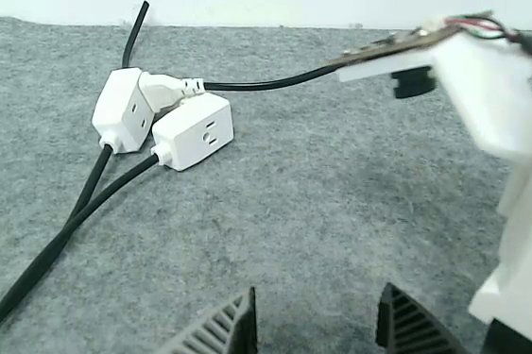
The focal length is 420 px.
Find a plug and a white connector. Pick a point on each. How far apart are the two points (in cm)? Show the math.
Plug: at (194, 130), depth ≈ 24.9 cm
White connector: at (133, 95), depth ≈ 25.7 cm
Gap across the image ≈ 4.4 cm
Depth gap = 25.7 − 24.9 = 0.8 cm
Distance = √(gap across the image² + depth gap²) = √(4.4² + 0.8²) = 4.5 cm
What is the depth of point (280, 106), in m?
0.319
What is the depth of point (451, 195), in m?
0.275
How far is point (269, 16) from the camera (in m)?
0.396
